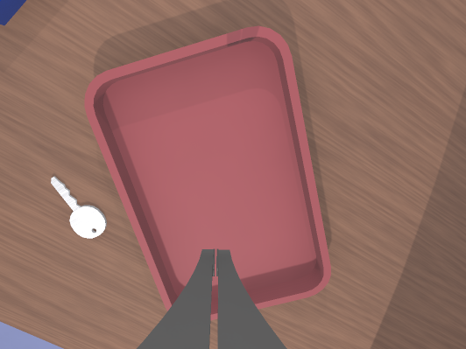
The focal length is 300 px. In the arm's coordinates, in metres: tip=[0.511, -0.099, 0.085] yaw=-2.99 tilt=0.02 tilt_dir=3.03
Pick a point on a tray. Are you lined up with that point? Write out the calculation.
Tray: at (215, 164)
Where the gripper would land: (214, 187)
Error right in the picture ≈ 0.001 m
Error up in the picture ≈ 0.018 m
Picture right, in the arm's axes = (cos(yaw), sin(yaw)) = (cos(-2.99), sin(-2.99)) = (-0.989, -0.151)
Picture up, in the arm's axes = (-sin(yaw), cos(yaw)) = (0.151, -0.989)
Move = error right * picture right + error up * picture up = 0.001 * (-0.989, -0.151) + 0.018 * (0.151, -0.989) = (0.002, -0.018) m
Goal = tip + move = (0.511, -0.099) + (0.002, -0.018) = (0.513, -0.117) m
Distance to move = sqrt(0.002^2 + (-0.018)^2) = 0.018 m
Lined up (within 0.02 m)? 0.018 < 0.02, so yes
